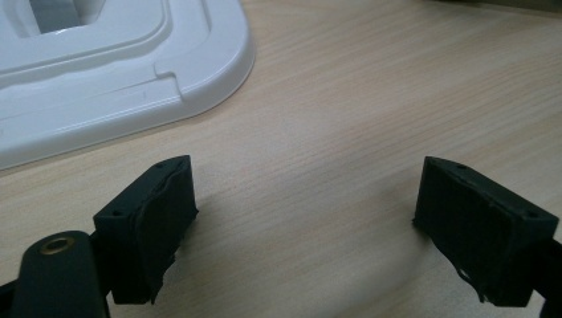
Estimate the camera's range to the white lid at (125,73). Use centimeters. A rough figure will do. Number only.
13
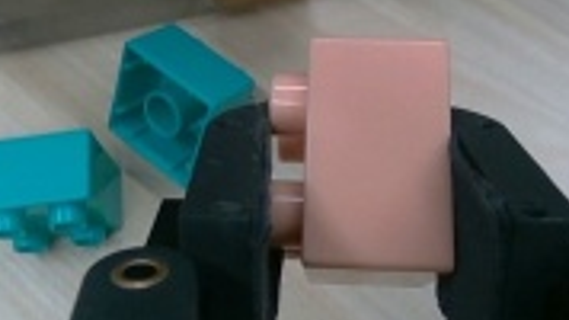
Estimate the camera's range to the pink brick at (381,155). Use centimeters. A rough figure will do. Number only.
10
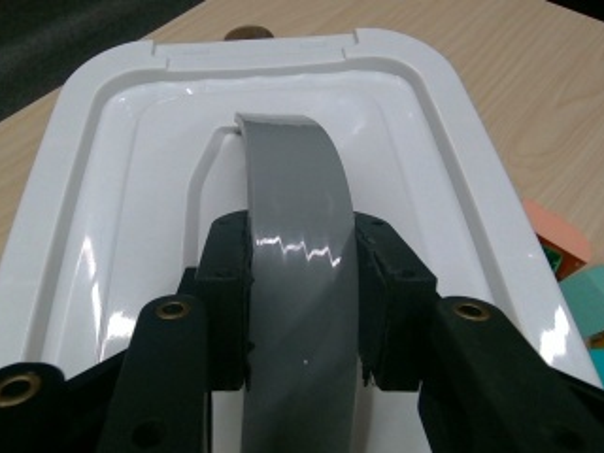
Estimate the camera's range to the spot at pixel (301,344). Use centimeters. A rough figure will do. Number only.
9
